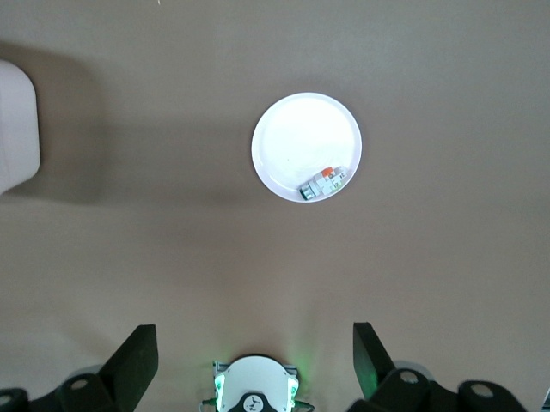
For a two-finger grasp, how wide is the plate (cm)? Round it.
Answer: 19 centimetres.
